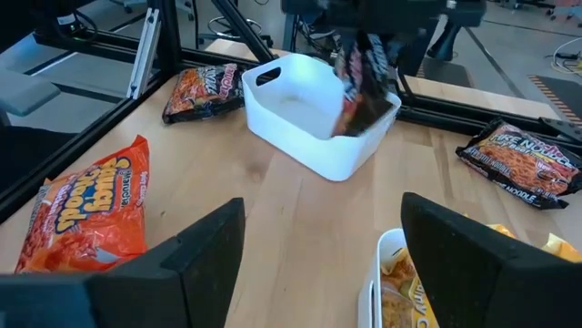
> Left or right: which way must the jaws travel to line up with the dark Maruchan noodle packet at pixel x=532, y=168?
right
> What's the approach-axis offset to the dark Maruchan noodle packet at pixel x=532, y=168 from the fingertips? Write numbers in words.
two hundred seventy-seven millimetres
